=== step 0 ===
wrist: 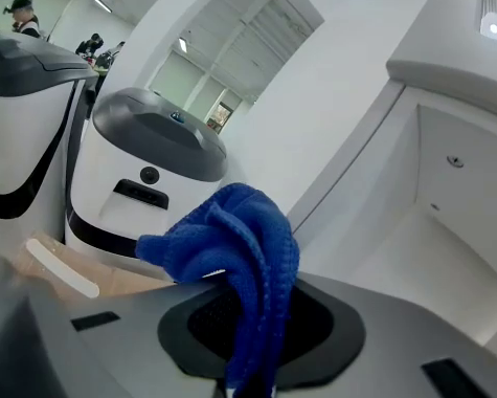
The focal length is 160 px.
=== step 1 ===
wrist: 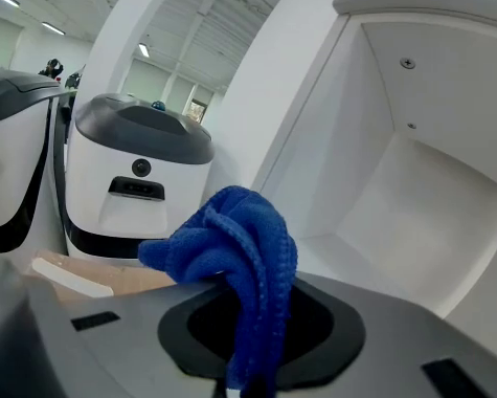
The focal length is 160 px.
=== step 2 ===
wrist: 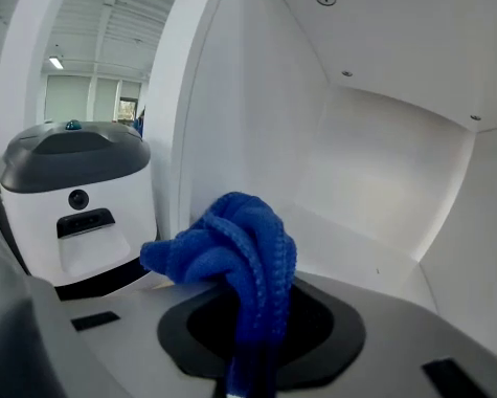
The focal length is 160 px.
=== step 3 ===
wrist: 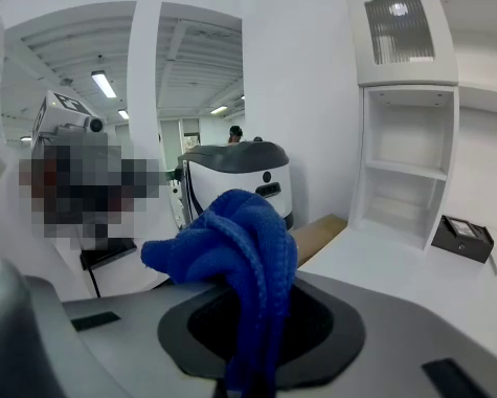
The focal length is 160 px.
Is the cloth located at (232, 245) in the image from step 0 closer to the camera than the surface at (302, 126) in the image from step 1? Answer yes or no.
Yes
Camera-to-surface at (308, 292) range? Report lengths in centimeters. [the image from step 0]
6.9 centimeters
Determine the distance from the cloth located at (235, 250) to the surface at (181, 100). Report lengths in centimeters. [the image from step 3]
488.9 centimeters
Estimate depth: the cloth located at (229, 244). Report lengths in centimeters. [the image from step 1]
9.0 centimeters
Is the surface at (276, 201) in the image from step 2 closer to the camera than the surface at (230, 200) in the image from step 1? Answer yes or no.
No
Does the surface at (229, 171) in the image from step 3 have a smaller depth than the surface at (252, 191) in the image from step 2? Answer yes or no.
No
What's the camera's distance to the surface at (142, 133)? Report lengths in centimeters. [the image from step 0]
35.7 centimeters
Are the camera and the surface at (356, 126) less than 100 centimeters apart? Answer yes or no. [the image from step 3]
Yes
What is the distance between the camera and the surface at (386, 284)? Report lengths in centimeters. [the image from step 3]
28.0 centimeters
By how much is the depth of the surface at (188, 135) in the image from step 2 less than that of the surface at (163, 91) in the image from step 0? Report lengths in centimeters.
394.7 centimeters
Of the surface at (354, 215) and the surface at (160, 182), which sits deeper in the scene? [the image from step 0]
The surface at (160, 182)
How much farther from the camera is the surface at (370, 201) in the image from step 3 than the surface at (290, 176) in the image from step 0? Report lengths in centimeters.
8.2 centimeters
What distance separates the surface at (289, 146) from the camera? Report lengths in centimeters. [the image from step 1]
11.9 centimeters
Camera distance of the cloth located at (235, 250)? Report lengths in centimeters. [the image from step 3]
8.8 centimeters
